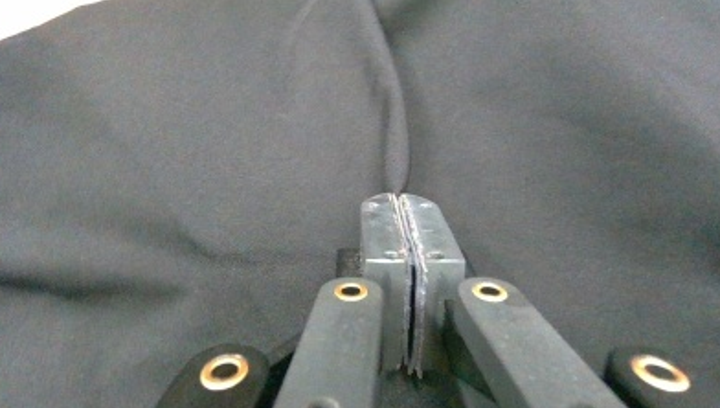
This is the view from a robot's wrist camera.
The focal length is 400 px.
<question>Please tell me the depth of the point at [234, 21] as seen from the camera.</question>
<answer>~7.6 in</answer>
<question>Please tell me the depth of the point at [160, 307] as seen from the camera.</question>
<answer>~4.3 in</answer>
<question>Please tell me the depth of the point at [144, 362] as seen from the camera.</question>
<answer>~3.9 in</answer>
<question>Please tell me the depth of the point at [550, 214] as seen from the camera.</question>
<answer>~4.5 in</answer>
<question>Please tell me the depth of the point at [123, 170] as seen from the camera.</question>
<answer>~6.0 in</answer>
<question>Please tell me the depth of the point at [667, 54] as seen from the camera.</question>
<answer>~6.0 in</answer>
